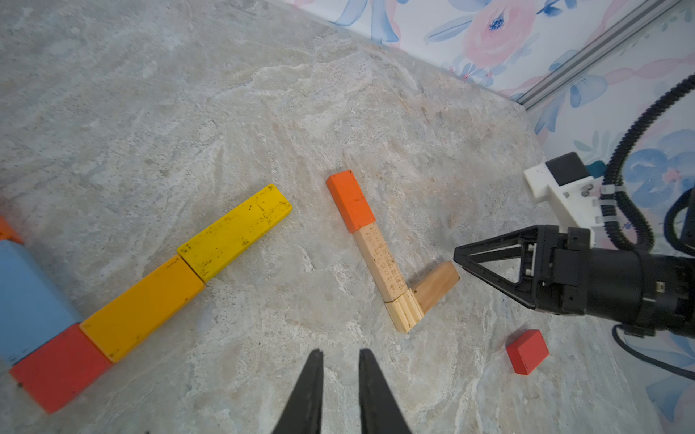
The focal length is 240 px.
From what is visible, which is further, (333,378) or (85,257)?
(333,378)

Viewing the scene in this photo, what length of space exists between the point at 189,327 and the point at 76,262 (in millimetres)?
81

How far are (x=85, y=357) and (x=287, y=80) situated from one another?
0.285 metres

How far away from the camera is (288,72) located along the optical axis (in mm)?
293

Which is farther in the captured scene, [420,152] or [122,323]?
[420,152]

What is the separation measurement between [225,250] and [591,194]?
0.329 m

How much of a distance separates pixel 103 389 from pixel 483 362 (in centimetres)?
34.5

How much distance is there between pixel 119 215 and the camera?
17.7 cm

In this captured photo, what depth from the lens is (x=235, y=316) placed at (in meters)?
0.189

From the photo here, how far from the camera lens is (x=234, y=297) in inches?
7.58

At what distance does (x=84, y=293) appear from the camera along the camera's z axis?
15.6 centimetres

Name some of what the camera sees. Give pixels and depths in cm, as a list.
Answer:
- yellow block (234, 230): 19.4 cm

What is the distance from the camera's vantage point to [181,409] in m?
0.159

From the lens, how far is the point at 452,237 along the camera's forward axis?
330mm

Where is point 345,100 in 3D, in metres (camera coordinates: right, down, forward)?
(0.003, -0.149, 0.321)

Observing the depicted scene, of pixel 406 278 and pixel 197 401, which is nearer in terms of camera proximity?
pixel 197 401

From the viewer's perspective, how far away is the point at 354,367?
21.7 cm

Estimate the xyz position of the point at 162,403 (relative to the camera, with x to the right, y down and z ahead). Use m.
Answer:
(-0.116, 0.110, 0.156)
